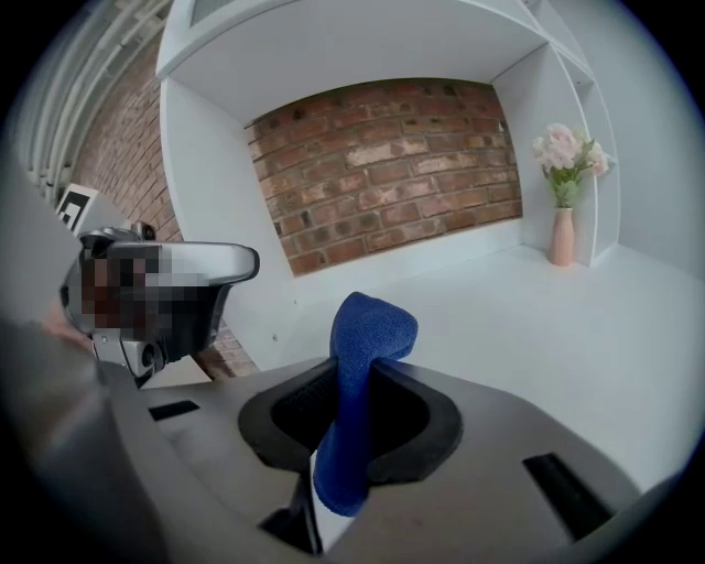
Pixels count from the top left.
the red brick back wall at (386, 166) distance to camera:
39.9 cm
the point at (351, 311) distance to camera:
11.9 cm
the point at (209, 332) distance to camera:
11.4 cm
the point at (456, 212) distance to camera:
43.9 cm
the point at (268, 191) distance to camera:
41.3 cm
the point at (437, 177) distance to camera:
40.7 cm
